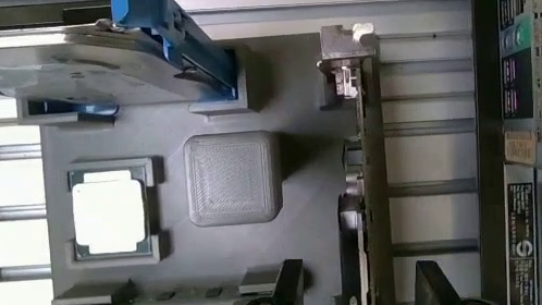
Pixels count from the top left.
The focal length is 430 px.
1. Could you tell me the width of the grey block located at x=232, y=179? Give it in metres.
About 0.029 metres
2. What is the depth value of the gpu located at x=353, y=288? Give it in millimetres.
About 200 millimetres
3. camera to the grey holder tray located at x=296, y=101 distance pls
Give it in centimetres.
About 27.2 centimetres
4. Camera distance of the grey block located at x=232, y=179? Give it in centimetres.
About 13.2 centimetres
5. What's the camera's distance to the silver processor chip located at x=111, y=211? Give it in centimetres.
About 25.5 centimetres
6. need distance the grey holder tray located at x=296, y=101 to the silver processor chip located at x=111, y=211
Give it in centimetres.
About 13.0 centimetres
